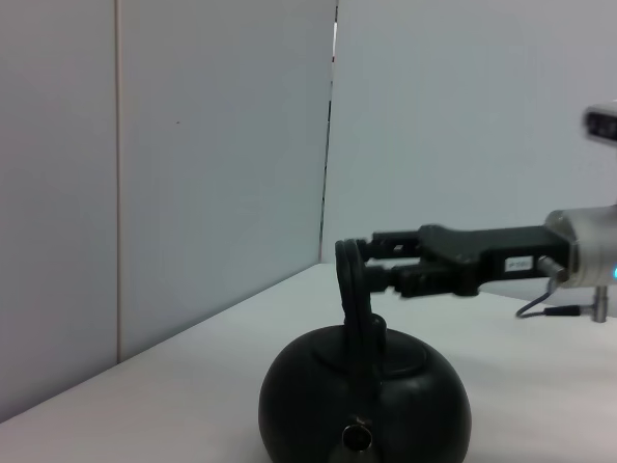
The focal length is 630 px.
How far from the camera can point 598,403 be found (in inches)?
21.18

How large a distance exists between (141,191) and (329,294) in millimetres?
304

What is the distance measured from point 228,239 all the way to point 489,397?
0.31 metres

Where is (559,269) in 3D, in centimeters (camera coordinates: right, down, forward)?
(16.4, 2.5, 41.9)

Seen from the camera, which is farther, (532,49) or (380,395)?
(532,49)

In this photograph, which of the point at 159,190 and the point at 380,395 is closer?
the point at 380,395

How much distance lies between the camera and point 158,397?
503mm

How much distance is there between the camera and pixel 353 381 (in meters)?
0.37

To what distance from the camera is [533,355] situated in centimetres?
62.8

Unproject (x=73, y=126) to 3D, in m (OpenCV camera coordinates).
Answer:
(-0.176, -0.079, 0.472)

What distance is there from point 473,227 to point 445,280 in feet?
1.38

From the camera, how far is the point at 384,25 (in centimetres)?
82.3

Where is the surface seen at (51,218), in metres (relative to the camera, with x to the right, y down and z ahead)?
(-0.191, -0.010, 0.469)

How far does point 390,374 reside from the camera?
370mm

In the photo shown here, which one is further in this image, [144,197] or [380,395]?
[144,197]

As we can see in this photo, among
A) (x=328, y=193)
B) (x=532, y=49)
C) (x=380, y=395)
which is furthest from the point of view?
(x=328, y=193)

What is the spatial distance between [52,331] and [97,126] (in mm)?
163

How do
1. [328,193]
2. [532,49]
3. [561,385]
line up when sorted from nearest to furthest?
[561,385] → [532,49] → [328,193]

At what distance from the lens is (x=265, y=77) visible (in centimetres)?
70.4

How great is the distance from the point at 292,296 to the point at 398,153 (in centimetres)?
24.5

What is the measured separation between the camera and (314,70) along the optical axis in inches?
31.84

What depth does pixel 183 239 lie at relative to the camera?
2.020 feet

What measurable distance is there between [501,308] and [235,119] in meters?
0.38
